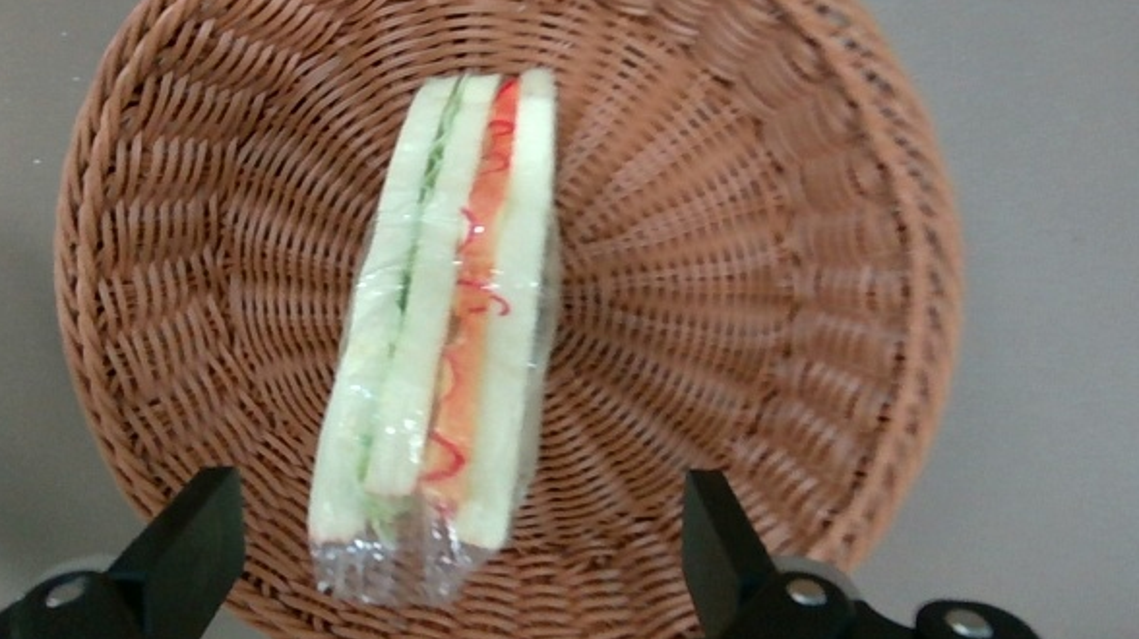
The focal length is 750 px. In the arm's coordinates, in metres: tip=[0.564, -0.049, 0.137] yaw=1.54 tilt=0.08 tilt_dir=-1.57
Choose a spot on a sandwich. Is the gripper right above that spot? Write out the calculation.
Sandwich: at (452, 347)
Going straight down, the gripper lands at: (480, 443)
Gap right in the picture: about -0.010 m
Gap up in the picture: about 0.019 m
Picture right, in the arm's axes = (cos(yaw), sin(yaw)) = (cos(1.54), sin(1.54)) = (0.031, 1.000)
Picture up, in the arm's axes = (-sin(yaw), cos(yaw)) = (-1.000, 0.031)
Move = gap right * picture right + gap up * picture up = -0.010 * (0.031, 1.000) + 0.019 * (-1.000, 0.031) = (-0.019, -0.009) m
New position = tip + move = (0.564, -0.049) + (-0.019, -0.009) = (0.545, -0.058) m
Length of the move = sqrt((-0.019)^2 + (-0.009)^2) = 0.021 m
Lined up (within 0.02 m)? 0.021 >= 0.02, so no
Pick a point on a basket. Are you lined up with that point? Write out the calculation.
Basket: at (771, 252)
Going straight down, the gripper lands at: (480, 443)
Gap right in the picture: about 0.092 m
Gap up in the picture: about 0.028 m
Picture right, in the arm's axes = (cos(yaw), sin(yaw)) = (cos(1.54), sin(1.54)) = (0.031, 1.000)
Picture up, in the arm's axes = (-sin(yaw), cos(yaw)) = (-1.000, 0.031)
Move = gap right * picture right + gap up * picture up = 0.092 * (0.031, 1.000) + 0.028 * (-1.000, 0.031) = (-0.025, 0.093) m
New position = tip + move = (0.564, -0.049) + (-0.025, 0.093) = (0.539, 0.044) m
Length of the move = sqrt((-0.025)^2 + 0.093^2) = 0.096 m
Lined up (within 0.02 m)? 0.096 >= 0.02, so no
